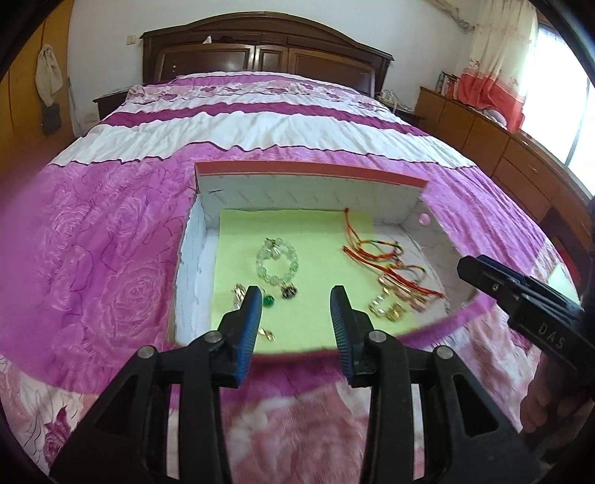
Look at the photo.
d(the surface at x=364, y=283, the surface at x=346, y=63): 1886 mm.
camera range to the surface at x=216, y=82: 1026 mm.
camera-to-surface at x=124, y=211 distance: 225 mm.
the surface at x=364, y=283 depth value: 228 mm.
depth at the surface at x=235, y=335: 80 mm.
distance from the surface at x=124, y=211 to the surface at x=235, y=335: 247 mm.
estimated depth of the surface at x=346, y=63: 1403 mm.
